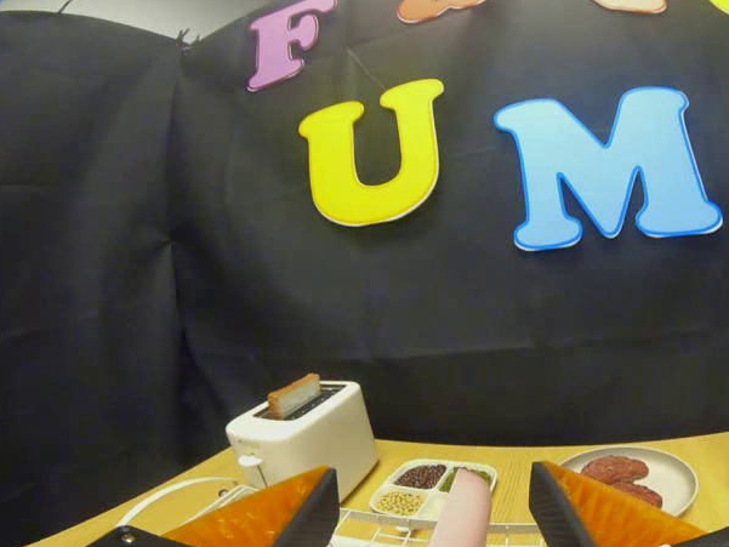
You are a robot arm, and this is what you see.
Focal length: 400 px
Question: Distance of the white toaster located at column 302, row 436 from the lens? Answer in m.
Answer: Approx. 0.452 m

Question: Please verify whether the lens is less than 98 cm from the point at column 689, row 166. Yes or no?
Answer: Yes

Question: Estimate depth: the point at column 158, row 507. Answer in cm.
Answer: Approx. 46.2 cm

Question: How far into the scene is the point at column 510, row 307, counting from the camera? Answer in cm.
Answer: Approx. 62.4 cm

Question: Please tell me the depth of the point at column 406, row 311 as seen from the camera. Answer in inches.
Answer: Approx. 28.0 in

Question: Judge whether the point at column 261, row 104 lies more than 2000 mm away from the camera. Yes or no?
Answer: No

